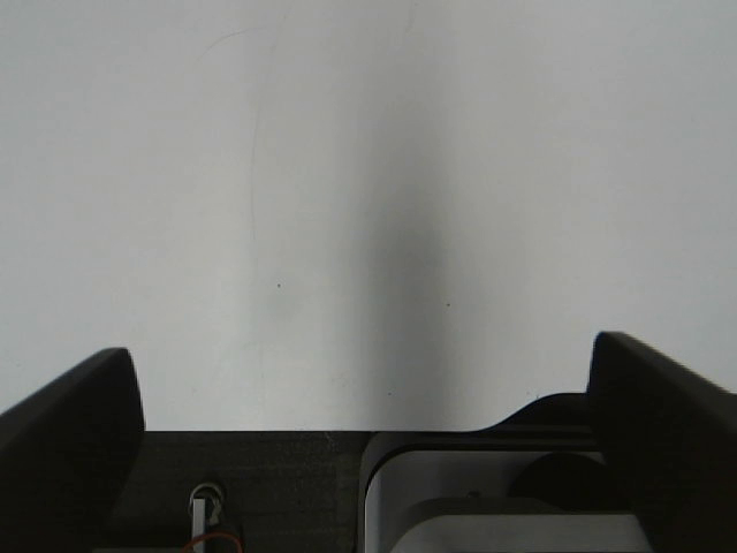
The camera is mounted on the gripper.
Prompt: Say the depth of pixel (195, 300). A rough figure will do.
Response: 34 centimeters

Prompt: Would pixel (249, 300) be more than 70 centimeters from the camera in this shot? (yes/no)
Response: no

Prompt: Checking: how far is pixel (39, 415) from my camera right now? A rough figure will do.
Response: 9 centimeters

